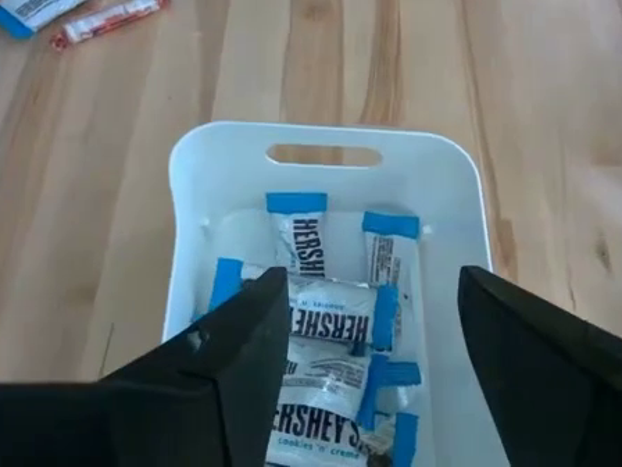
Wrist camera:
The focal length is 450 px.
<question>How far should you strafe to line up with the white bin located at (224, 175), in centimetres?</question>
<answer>Measured sideways from the fingers, the position of the white bin located at (224, 175) is 7.0 cm left.</answer>
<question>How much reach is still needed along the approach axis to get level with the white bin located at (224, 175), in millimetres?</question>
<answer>Along where the gripper points, the separation between its tips and the white bin located at (224, 175) is 122 mm.</answer>
